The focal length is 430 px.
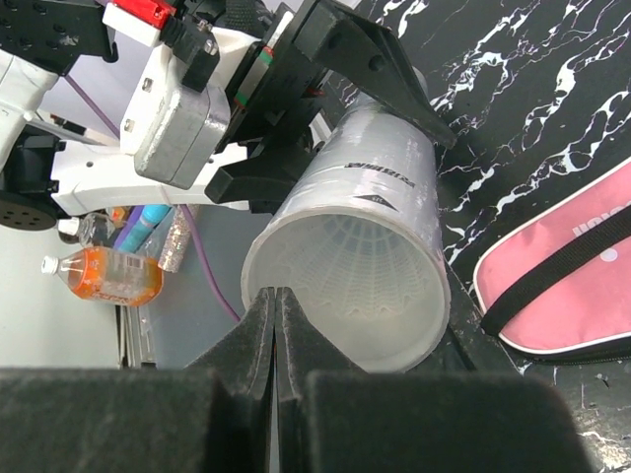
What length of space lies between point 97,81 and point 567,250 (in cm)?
63.9

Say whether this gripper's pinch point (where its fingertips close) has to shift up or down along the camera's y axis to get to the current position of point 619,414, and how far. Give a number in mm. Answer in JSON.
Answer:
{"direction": "down", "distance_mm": 102}

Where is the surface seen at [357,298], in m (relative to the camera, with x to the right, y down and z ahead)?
(0.016, 0.024, 0.169)

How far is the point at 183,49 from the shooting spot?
15.1 centimetres

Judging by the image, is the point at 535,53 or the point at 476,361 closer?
the point at 476,361

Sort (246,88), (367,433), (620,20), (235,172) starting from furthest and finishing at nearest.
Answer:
(620,20) → (235,172) → (246,88) → (367,433)

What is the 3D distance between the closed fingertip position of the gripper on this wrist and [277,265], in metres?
0.015

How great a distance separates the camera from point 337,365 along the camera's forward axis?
82 millimetres

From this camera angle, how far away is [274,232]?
0.148 metres

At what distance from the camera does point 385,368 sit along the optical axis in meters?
0.151

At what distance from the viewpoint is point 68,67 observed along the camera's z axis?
25.5cm

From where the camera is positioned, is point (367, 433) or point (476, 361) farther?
point (476, 361)

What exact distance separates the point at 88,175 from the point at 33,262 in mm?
2399

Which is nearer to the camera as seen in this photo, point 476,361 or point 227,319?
point 476,361

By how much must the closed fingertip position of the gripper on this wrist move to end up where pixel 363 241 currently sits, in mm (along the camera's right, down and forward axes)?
(33, -19, 27)

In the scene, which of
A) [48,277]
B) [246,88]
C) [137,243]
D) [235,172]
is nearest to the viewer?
[246,88]

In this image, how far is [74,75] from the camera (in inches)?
23.47

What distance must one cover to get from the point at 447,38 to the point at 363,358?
1.456 ft

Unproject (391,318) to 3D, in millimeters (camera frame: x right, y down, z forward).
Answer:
(28, 31, 161)

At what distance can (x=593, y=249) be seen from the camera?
32.9 centimetres

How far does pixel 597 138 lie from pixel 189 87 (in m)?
0.345

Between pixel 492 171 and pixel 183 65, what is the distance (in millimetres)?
340

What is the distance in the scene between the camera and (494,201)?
1.334 ft

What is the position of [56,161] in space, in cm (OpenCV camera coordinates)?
(-25.6, -7.5, 40.0)

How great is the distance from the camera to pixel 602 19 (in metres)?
0.384

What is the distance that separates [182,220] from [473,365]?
543mm

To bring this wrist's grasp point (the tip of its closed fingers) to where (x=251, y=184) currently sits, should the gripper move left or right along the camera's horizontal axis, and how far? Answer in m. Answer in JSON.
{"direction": "left", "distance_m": 0.022}
